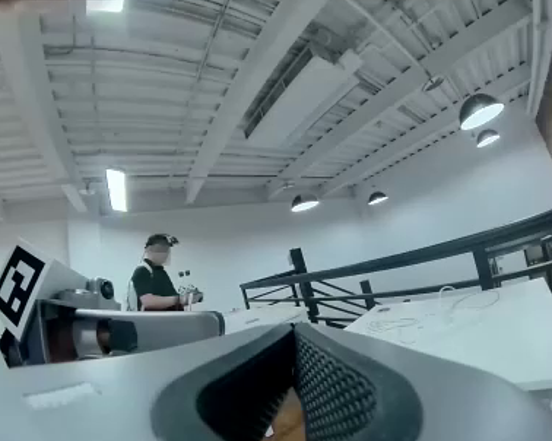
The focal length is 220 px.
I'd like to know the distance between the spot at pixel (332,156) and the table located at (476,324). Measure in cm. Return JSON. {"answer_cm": 438.4}
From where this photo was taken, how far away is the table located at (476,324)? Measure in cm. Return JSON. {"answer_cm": 48.0}
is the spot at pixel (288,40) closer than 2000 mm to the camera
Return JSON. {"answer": true}
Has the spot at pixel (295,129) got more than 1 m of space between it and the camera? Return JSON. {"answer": true}
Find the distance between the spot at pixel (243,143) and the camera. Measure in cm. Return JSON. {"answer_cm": 322.2}
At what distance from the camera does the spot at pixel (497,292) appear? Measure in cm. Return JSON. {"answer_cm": 59.9}
